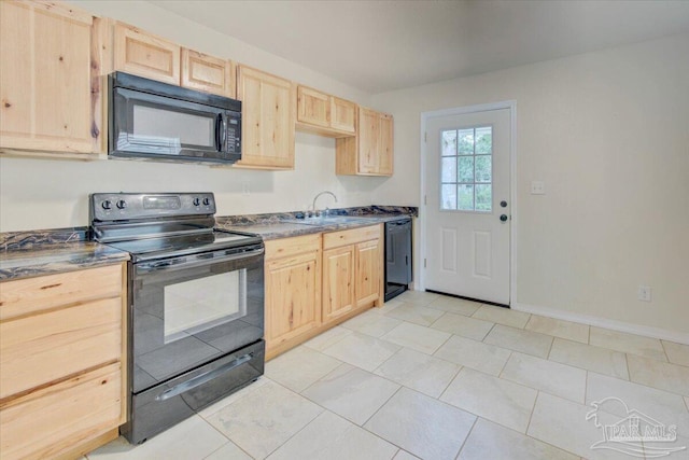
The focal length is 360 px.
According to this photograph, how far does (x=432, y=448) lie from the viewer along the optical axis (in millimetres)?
1642

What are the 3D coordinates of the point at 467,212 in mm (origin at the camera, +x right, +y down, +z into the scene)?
(1296, -181, 3736)

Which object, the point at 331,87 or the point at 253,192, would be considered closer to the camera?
the point at 253,192

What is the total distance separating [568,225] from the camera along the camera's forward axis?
3.19 meters

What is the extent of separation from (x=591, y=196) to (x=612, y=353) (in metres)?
1.30

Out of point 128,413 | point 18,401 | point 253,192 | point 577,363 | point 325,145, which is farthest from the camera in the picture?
point 325,145

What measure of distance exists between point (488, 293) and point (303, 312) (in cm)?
206

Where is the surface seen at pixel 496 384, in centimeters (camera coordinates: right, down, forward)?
(93, 94, 218)

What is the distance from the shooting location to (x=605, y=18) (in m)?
2.44

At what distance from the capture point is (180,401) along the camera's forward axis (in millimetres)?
1806

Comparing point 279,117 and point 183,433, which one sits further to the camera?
point 279,117

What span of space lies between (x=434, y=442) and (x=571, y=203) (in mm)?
2508

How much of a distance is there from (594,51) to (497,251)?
190 cm

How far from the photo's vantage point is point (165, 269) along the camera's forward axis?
5.55 ft

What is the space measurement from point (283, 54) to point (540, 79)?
7.64 feet

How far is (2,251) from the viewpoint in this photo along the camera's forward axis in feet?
5.67

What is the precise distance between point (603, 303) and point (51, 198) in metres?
4.08

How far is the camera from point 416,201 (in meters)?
4.10

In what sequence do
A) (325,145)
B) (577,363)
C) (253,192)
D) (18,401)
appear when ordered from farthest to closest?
(325,145) → (253,192) → (577,363) → (18,401)

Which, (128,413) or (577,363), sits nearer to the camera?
(128,413)

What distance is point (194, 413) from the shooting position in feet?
6.15

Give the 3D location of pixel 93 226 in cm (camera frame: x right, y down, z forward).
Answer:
(-141, -2, 200)

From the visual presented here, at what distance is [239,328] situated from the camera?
2.10 m
